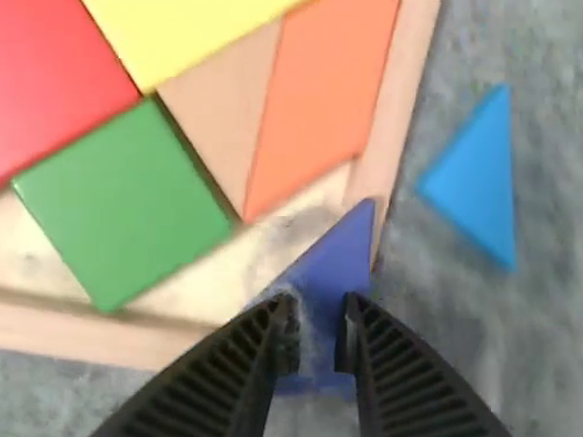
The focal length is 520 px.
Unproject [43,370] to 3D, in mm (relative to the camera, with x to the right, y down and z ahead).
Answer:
(-59, 37, 132)

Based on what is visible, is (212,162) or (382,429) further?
(212,162)

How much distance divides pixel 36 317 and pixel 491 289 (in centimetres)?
11.4

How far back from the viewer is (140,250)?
121 millimetres

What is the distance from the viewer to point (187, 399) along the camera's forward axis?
0.309ft

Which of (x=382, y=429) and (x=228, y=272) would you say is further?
(x=228, y=272)

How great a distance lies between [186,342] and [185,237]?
0.98 inches

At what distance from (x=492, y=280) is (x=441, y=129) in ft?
0.145

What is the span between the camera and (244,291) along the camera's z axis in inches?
5.13

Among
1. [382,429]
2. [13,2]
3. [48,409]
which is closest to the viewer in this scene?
[382,429]

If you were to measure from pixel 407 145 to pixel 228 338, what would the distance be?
0.066 meters

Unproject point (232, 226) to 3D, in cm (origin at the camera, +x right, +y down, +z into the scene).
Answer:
(-1.4, 0.2, 12.3)

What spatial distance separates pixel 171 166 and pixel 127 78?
0.067ft

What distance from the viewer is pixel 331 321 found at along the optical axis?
0.417ft

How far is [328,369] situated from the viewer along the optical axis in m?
0.131

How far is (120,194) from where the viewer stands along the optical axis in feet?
0.391

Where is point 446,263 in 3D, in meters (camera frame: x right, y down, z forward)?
(0.042, 0.012, 0.139)

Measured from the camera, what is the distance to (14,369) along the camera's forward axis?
0.430 ft

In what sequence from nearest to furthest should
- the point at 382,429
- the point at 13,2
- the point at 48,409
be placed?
1. the point at 382,429
2. the point at 13,2
3. the point at 48,409

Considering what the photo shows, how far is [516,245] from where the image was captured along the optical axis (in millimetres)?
140

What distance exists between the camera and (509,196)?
130mm
